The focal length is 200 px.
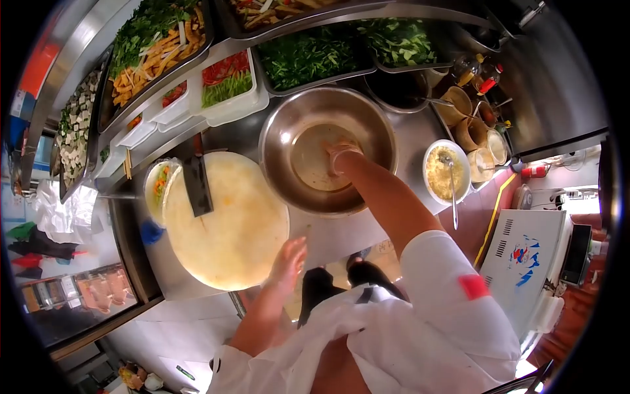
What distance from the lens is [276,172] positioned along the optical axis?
606mm

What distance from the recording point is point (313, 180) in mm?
672

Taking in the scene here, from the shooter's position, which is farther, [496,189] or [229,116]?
[496,189]

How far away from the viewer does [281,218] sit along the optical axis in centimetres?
61.4

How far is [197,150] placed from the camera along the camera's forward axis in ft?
2.027

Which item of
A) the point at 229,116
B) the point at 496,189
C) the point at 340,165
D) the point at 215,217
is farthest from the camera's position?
the point at 496,189

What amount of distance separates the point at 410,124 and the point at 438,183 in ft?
0.820

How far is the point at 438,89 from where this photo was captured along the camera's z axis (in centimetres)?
64.9

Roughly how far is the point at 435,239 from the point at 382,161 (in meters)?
0.372

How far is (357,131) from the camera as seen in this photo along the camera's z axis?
23.70 inches

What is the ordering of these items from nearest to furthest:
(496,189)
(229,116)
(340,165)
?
(229,116) → (340,165) → (496,189)

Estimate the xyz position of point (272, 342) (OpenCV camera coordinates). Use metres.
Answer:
(-0.086, 0.374, 0.375)

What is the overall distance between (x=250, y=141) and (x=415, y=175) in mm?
666

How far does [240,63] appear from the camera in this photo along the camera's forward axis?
0.444m

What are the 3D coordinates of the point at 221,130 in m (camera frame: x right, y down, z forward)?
(-0.346, -0.228, 0.733)

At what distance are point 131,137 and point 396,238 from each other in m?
0.788

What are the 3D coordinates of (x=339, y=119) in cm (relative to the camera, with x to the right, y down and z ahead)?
(9.8, -21.6, 60.1)

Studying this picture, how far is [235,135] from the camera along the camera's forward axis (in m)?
0.752

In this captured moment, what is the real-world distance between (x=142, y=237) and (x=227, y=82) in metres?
0.759

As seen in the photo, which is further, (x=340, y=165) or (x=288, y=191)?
(x=288, y=191)

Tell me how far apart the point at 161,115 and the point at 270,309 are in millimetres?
574

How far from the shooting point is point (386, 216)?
345mm
